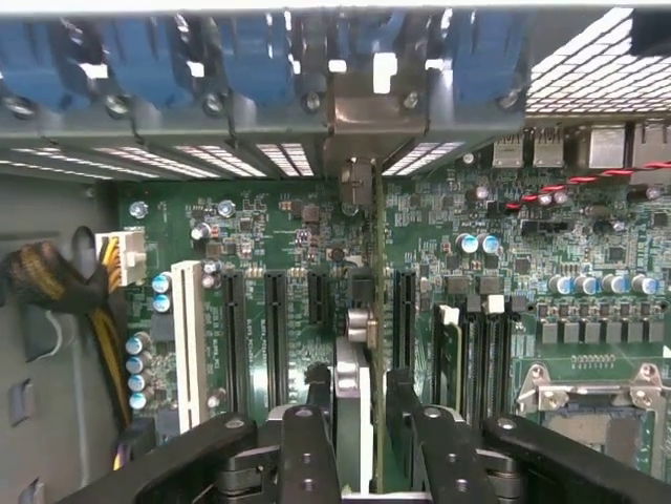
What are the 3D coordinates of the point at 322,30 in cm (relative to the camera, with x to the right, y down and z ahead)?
(-0.2, -4.5, 8.1)

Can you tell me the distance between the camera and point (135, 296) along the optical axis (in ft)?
0.66

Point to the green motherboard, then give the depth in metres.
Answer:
(262, 231), 0.198 metres

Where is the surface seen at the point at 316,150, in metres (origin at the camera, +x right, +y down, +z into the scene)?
(-0.005, -0.029, 0.114)

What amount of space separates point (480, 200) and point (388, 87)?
122 millimetres

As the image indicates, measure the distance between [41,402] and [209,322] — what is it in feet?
0.24

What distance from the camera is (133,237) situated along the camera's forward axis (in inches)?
7.26

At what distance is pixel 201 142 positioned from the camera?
0.322 ft

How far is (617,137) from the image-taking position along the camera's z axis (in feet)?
0.55

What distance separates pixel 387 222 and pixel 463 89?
11.9 centimetres

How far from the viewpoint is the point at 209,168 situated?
149mm

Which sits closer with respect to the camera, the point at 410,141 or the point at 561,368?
the point at 410,141

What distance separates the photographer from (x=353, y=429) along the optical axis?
0.416 feet

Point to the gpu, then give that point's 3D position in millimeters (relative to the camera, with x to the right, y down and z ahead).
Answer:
(354, 419), at (6, 50, 127)

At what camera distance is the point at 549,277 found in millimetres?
200

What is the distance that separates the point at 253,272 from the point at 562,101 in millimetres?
145

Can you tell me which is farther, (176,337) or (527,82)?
(176,337)

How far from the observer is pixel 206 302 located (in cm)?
20.0

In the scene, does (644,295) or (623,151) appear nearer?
(623,151)
